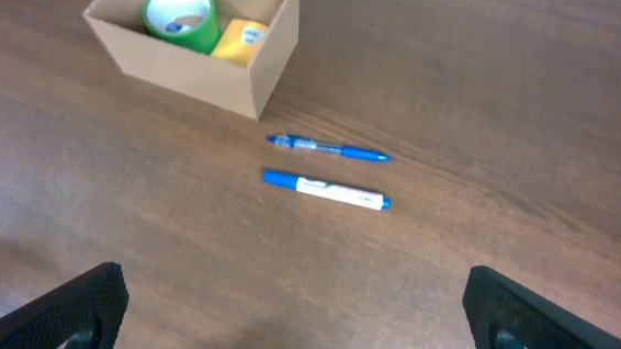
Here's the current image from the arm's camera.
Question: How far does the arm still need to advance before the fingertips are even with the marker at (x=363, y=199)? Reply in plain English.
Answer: Looks like 9.9 inches.

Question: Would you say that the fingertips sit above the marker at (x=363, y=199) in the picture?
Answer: No.

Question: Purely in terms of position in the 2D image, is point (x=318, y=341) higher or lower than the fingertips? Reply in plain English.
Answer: Point (x=318, y=341) is lower in the 2D image.

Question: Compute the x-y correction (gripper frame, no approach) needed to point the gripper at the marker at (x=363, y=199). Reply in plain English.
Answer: It's 2.7 inches to the right and 5.2 inches down.

